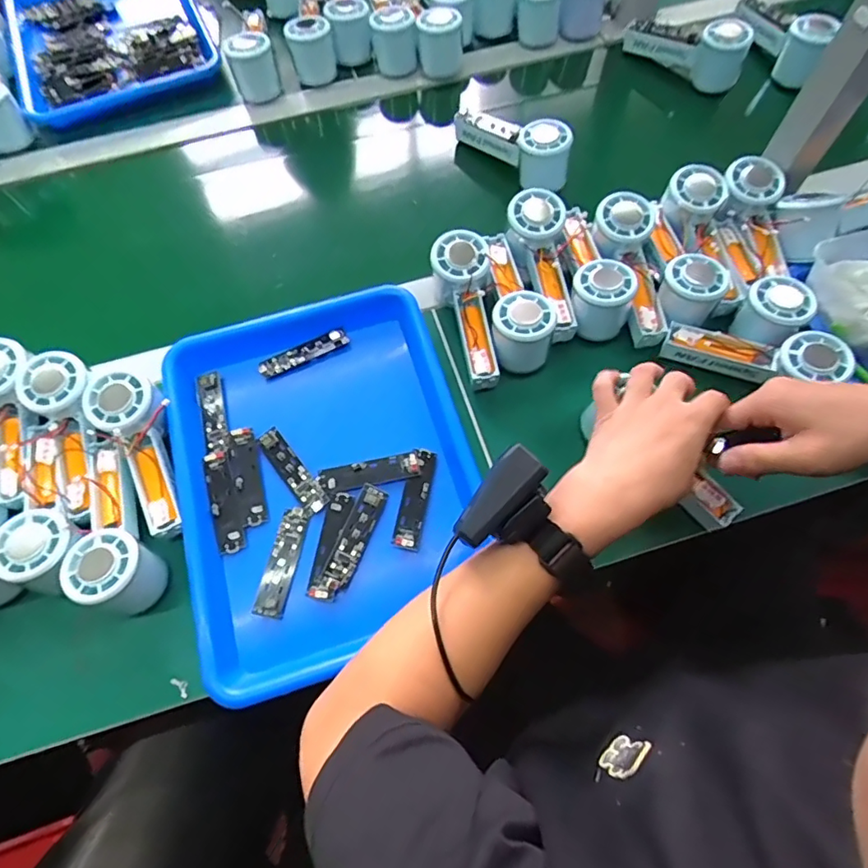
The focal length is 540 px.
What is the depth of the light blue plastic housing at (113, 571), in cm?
44.1
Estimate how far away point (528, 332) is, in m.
0.496
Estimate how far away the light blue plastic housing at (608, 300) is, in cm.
53.7
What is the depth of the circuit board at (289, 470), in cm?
49.3
